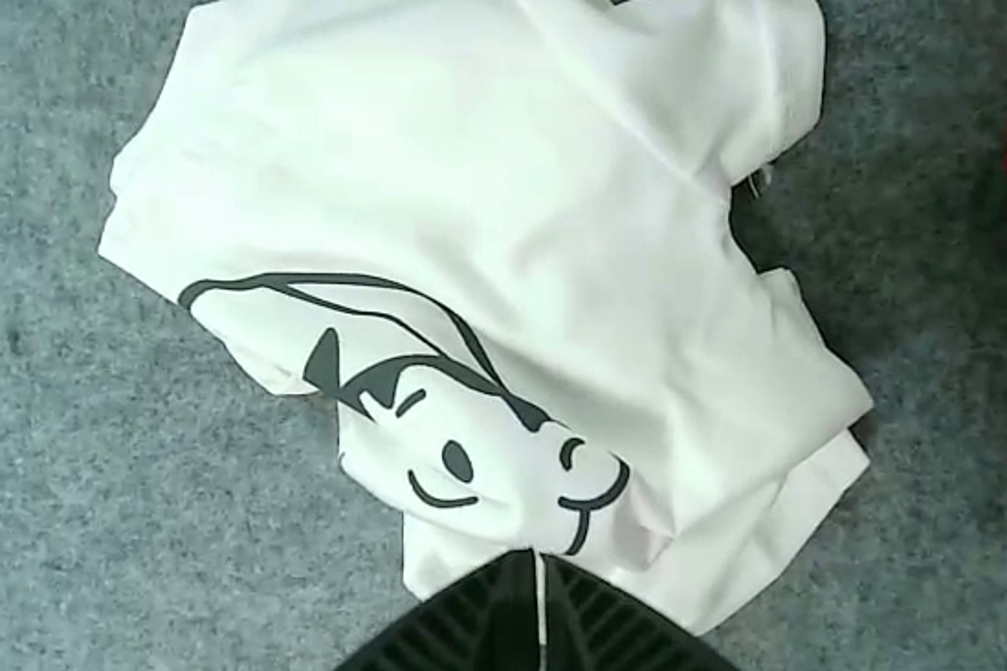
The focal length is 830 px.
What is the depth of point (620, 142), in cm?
20.3
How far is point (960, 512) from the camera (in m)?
0.23
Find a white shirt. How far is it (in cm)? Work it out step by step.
Pixel: (437, 209)
Edge pixels: (191, 311), (804, 311)
Span in the image = 804 - 191 = 613 px
Actual span ≈ 15.2 cm
Depth = focal length · actual span / span in the image = 830 · 15.2 / 613 = 20.6 cm
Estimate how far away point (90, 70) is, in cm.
26.6
